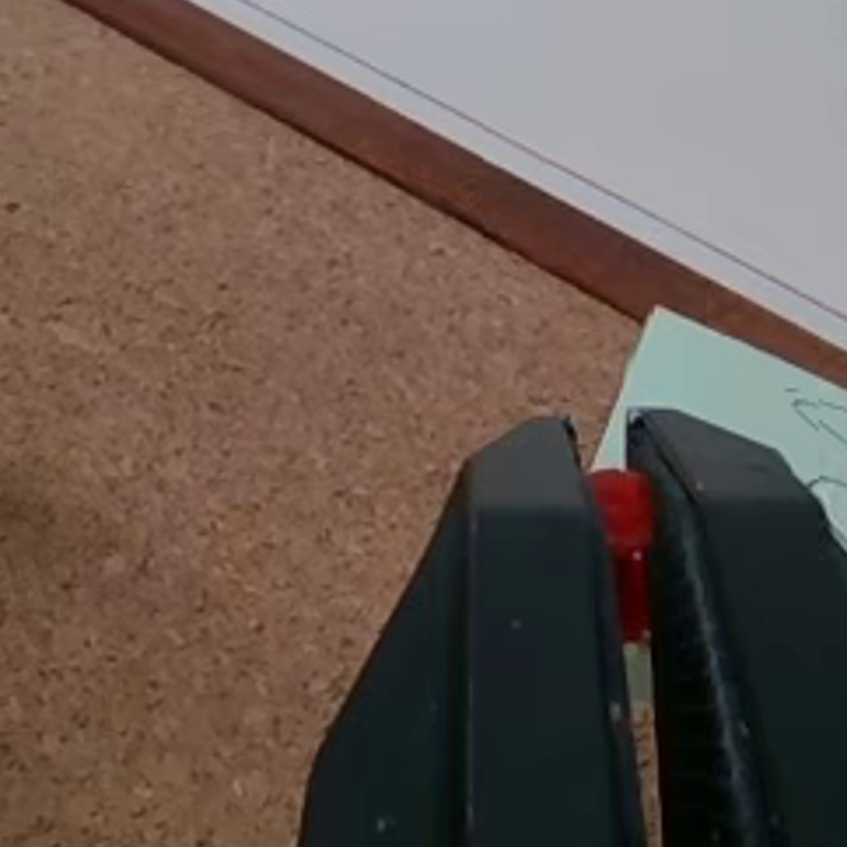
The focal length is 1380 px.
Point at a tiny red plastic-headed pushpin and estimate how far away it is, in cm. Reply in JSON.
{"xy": [628, 495], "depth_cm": 9.1}
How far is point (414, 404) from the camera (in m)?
0.213
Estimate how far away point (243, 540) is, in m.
0.188
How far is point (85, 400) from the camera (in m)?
0.203
